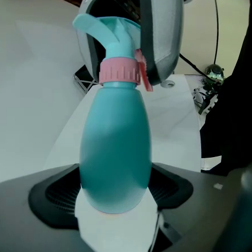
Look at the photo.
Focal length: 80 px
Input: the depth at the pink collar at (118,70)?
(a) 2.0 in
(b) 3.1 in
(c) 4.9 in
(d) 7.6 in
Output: (a) 2.0 in
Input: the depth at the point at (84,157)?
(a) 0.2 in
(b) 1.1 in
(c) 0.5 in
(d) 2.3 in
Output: (d) 2.3 in
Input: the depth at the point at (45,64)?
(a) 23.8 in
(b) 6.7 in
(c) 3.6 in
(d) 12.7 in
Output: (a) 23.8 in
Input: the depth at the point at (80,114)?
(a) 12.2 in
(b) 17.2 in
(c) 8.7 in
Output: (b) 17.2 in
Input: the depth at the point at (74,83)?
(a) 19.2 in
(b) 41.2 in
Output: (b) 41.2 in
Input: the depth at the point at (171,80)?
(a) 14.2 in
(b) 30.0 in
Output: (a) 14.2 in
